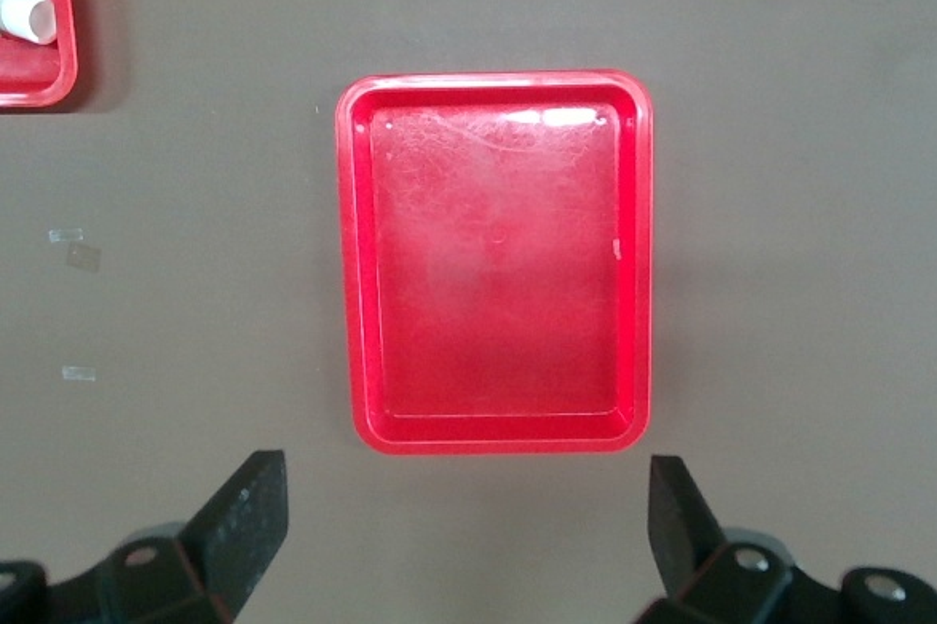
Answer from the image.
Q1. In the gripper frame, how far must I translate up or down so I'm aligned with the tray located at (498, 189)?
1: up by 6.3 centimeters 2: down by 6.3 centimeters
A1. 1

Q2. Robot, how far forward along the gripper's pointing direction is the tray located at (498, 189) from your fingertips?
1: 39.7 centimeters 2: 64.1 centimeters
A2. 1

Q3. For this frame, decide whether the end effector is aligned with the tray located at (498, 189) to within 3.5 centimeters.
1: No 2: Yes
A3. 1

